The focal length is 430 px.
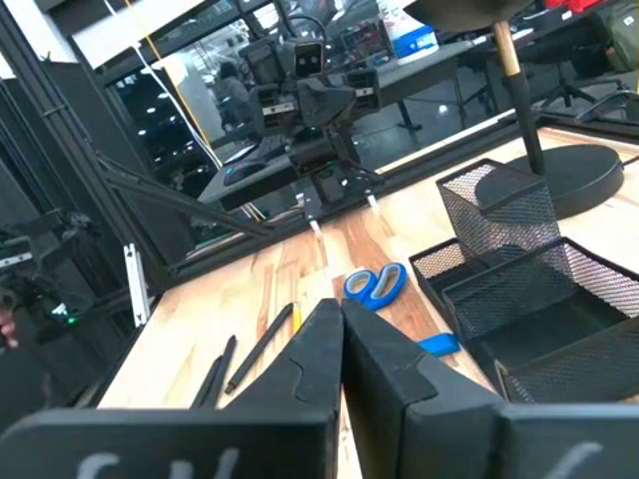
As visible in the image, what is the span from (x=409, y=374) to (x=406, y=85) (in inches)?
58.55

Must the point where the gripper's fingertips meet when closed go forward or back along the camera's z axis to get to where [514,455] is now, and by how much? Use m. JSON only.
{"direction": "back", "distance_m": 0.072}

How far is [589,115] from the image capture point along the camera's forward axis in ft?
2.162

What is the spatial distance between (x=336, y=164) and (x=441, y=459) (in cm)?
68.3

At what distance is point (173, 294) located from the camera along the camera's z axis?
75.6 cm

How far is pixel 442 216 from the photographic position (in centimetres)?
58.7

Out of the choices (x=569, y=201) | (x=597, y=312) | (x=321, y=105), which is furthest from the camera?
(x=321, y=105)

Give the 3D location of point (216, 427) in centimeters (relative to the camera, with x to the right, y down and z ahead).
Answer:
(-0.8, 1.5, 3.5)

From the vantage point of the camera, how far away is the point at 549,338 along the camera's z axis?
1.041ft

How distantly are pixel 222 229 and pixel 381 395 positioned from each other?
0.814 metres

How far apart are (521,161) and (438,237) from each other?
151 millimetres

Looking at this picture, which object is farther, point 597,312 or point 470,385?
point 597,312

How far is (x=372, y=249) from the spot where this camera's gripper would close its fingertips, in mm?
481

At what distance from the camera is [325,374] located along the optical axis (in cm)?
6.8

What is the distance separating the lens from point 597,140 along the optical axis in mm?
609

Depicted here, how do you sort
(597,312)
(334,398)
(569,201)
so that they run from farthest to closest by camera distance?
1. (569,201)
2. (597,312)
3. (334,398)

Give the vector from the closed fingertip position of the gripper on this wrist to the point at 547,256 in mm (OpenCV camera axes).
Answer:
(170, -6, 232)

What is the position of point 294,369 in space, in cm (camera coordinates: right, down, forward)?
(-0.4, 2.1, 6.9)

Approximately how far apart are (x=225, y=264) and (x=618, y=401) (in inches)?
24.74

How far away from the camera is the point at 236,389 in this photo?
16.63 inches

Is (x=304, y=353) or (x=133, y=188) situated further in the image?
(x=133, y=188)

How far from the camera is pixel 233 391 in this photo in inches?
16.47

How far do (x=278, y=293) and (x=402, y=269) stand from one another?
178mm

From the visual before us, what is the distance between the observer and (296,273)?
24.26 inches

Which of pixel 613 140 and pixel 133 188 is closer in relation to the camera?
pixel 613 140

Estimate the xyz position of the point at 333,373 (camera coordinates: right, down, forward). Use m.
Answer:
(0.002, 0.021, 0.068)

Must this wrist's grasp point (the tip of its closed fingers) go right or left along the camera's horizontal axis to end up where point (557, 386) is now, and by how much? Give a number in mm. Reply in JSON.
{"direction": "right", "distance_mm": 134}
